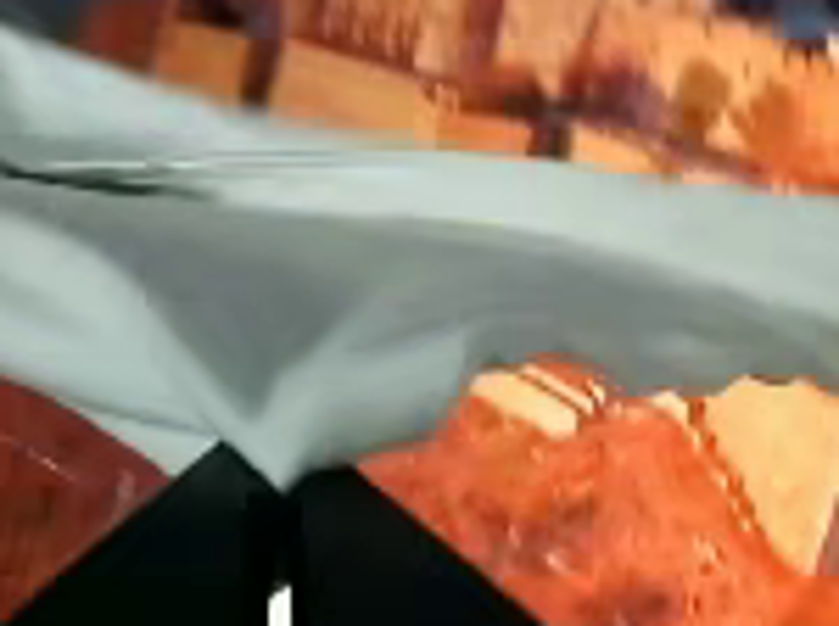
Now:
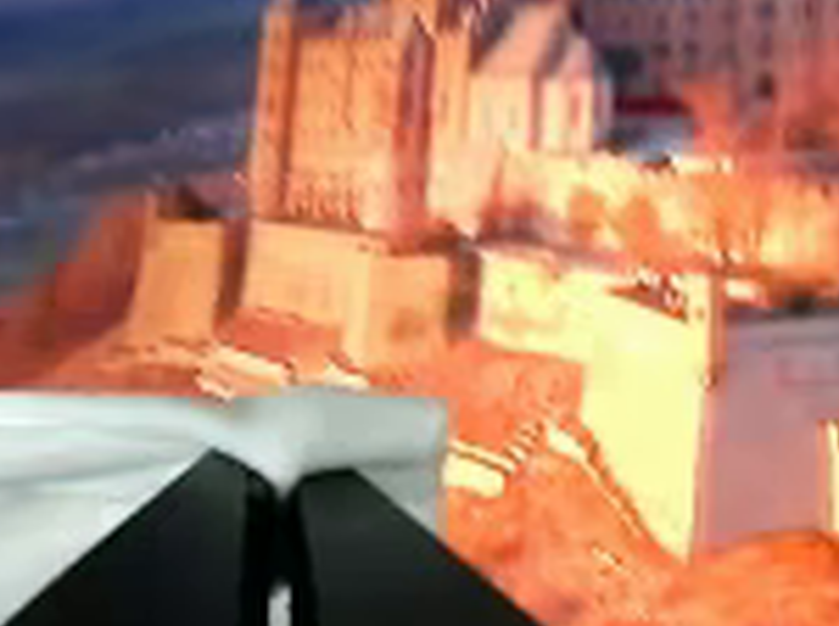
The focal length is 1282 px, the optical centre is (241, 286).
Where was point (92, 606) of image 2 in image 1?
on the gripper
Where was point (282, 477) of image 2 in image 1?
moved
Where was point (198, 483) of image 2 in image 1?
on the gripper
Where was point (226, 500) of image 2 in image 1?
on the gripper
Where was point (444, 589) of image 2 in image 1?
on the gripper
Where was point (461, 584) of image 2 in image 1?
on the gripper
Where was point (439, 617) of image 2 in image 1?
on the gripper
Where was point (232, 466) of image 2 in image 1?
on the gripper
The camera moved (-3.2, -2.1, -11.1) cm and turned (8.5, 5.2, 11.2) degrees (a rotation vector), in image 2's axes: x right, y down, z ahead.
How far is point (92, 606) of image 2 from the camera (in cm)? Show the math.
Match in image 1: it moves with the camera, so can't triangulate
Estimated depth: about 11.2 cm
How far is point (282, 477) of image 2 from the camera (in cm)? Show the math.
Match in image 1: it moved, so can't triangulate
Estimated depth: about 14.9 cm
